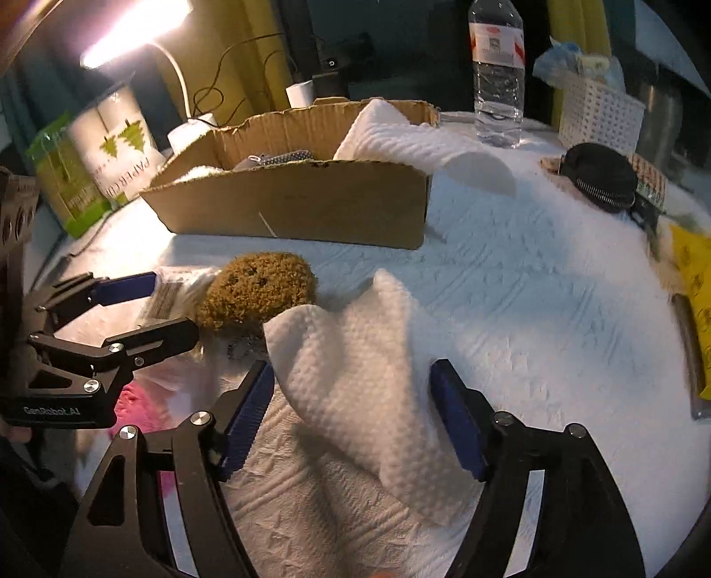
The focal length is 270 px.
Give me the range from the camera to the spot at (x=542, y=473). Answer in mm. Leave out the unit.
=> 81
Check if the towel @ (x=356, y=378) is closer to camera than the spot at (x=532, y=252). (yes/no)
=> yes
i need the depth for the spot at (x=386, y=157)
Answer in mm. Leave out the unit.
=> 115
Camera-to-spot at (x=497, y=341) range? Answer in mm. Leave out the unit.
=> 128
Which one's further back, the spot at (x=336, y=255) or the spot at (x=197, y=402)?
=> spot at (x=336, y=255)
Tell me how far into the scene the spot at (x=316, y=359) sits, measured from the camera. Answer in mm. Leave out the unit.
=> 119
